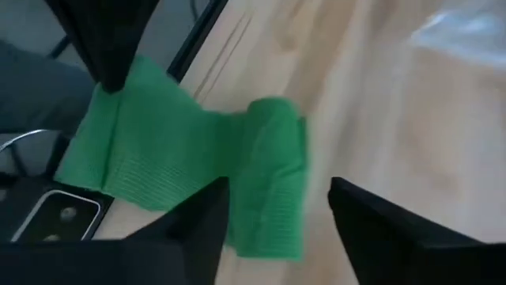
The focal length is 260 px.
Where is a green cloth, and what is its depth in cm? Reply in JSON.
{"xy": [153, 146], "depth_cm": 17.9}
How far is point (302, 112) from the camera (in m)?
0.208
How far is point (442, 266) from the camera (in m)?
0.048
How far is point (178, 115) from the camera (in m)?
0.196
